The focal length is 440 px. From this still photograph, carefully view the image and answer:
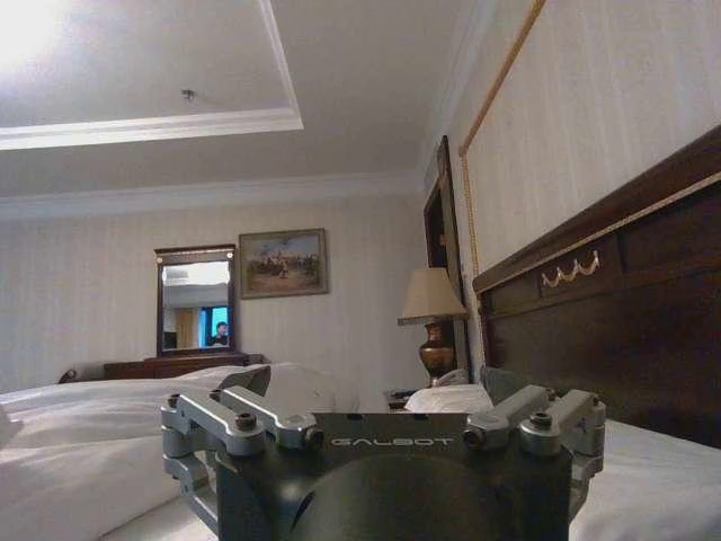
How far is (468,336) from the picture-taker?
8.908 feet

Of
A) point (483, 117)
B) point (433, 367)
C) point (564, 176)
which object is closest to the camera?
point (564, 176)

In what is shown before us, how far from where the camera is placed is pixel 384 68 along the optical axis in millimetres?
2597

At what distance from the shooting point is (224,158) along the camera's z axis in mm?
3605

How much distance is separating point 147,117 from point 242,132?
2.227ft

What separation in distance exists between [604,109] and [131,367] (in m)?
3.49

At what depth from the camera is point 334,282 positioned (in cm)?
395.6

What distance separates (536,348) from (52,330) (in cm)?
411.5

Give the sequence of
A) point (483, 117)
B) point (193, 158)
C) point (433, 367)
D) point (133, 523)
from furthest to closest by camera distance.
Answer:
point (193, 158), point (433, 367), point (483, 117), point (133, 523)

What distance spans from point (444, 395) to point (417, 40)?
6.140ft

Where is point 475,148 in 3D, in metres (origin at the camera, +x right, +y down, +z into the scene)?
(0.626, -0.655, 2.292)

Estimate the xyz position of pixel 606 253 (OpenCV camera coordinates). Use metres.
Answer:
(0.611, -0.051, 1.067)

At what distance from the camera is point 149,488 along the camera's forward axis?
86.1 cm

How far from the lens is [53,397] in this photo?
96.6 centimetres

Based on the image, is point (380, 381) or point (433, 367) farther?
point (380, 381)

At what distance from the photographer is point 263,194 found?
13.459ft

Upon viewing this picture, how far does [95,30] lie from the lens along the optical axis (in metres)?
2.28

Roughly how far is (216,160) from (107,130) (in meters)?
0.80

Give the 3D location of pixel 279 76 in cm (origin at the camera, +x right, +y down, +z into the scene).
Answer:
(-48.0, -125.4, 278.1)

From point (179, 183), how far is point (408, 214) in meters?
2.11

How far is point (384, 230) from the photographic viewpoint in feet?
13.21

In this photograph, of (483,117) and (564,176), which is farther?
(483,117)
